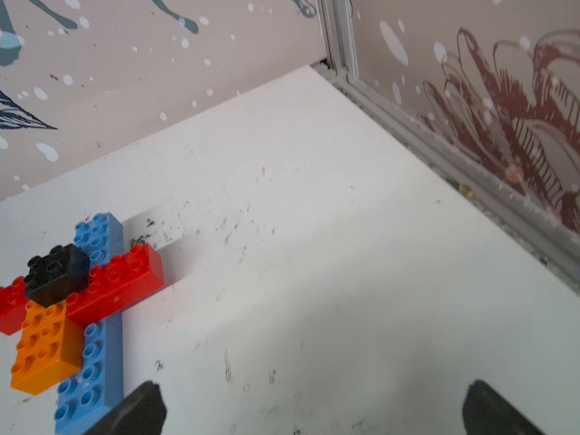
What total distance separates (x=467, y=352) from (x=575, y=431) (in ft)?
0.181

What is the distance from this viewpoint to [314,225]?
0.272m

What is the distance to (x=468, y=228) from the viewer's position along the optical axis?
0.226 metres

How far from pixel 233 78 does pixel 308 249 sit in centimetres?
34.0

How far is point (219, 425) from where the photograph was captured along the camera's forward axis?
0.624 feet

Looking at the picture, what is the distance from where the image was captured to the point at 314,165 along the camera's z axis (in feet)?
1.061

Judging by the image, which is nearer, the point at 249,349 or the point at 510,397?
the point at 510,397

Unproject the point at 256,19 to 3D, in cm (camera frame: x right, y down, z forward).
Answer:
(-4.7, -26.8, 45.4)

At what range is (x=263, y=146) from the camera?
37.2cm

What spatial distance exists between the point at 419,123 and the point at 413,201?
177 millimetres

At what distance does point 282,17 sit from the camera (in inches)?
18.23

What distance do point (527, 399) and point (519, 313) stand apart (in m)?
0.047

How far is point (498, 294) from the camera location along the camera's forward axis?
19.0 cm

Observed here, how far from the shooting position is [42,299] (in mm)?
233

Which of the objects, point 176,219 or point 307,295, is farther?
point 176,219

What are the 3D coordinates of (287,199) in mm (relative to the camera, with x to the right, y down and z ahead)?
(-1, -16, 302)

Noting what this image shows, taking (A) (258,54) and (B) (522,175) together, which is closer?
(B) (522,175)

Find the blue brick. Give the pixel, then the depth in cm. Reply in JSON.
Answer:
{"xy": [101, 364], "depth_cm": 21.7}
